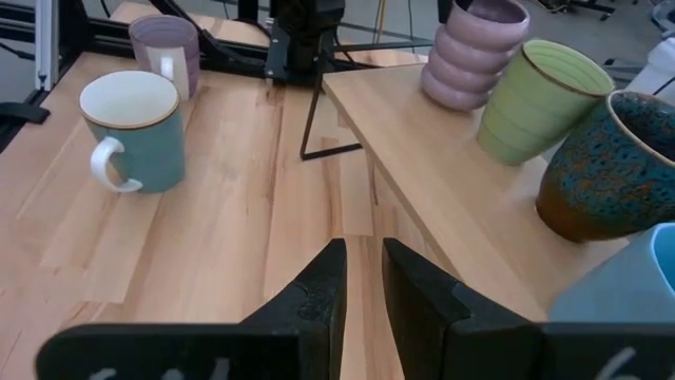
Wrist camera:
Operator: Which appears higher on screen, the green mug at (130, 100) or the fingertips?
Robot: the green mug at (130, 100)
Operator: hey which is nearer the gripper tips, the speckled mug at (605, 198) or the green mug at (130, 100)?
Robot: the speckled mug
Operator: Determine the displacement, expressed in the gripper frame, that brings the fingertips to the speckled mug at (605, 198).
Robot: 19.5 cm to the right; 3.9 cm down; 14.2 cm forward
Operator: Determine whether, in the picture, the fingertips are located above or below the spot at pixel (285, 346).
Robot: above
